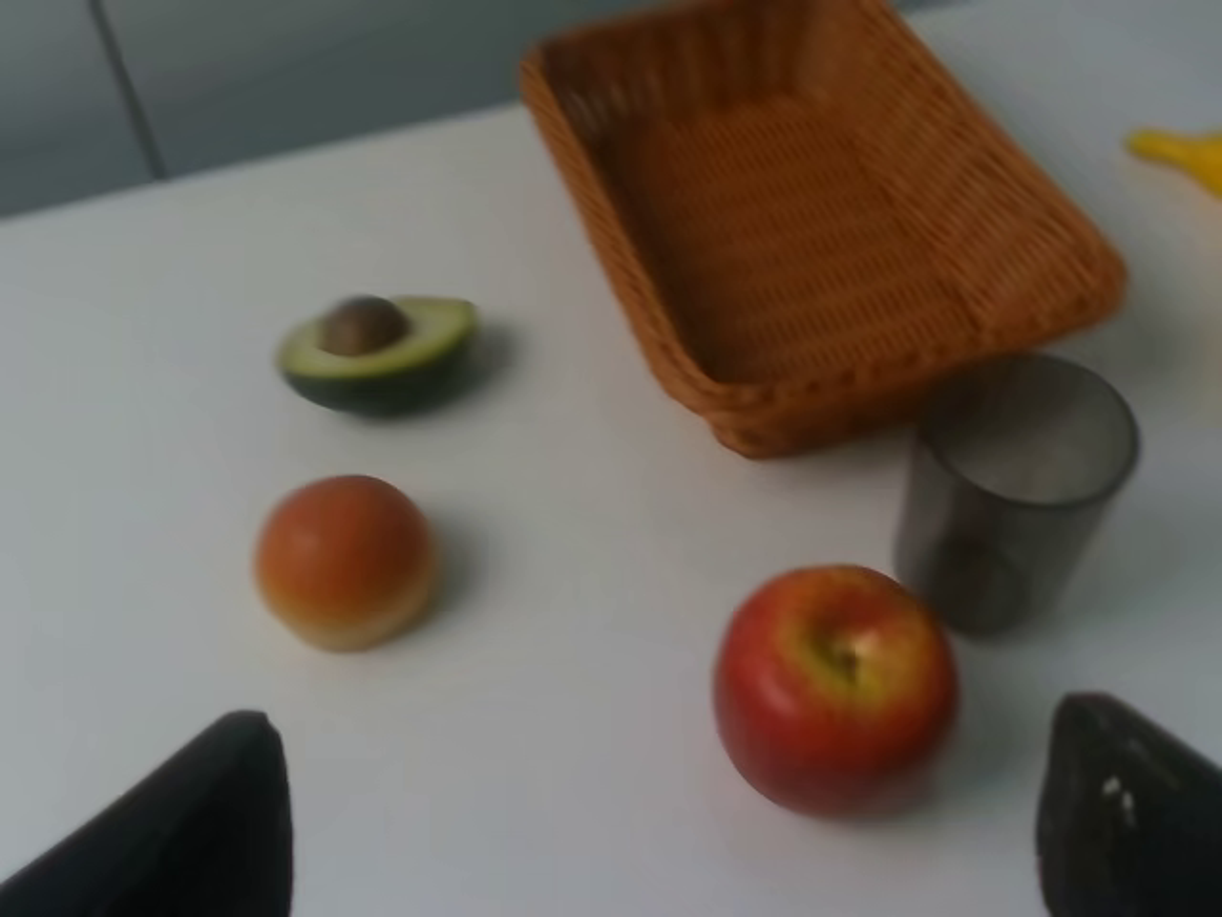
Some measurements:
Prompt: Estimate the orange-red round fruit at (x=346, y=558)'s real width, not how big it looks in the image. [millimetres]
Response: 65 millimetres

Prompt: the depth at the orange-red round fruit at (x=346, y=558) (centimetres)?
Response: 42.5 centimetres

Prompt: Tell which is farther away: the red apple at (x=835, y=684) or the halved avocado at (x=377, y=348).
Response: The halved avocado

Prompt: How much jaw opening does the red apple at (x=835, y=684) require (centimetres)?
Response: 7.8 centimetres

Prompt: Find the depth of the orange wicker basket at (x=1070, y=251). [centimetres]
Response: 49.4 centimetres

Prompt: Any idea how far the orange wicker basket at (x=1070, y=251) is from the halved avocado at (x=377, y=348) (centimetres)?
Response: 29.8 centimetres

